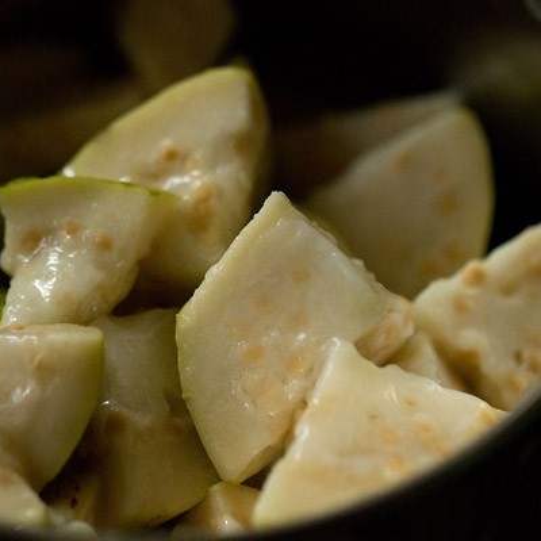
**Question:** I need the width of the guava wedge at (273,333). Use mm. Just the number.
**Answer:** 32

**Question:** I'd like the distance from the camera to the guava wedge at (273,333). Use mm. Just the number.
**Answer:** 262

